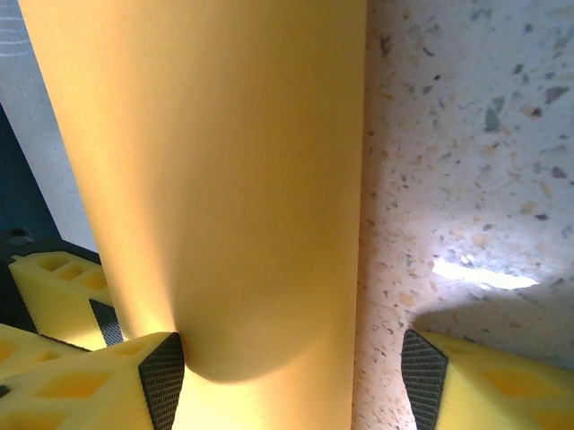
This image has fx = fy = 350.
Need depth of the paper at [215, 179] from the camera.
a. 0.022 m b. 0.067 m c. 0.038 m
b
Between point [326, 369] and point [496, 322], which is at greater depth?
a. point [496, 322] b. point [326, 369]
b
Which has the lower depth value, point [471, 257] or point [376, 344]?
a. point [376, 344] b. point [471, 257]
b
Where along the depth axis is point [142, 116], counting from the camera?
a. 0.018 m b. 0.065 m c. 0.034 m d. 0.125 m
b
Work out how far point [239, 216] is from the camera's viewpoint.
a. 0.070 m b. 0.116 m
a
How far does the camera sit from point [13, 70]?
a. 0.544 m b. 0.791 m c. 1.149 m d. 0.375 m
d
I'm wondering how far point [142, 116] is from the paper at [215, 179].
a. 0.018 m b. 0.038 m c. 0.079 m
a
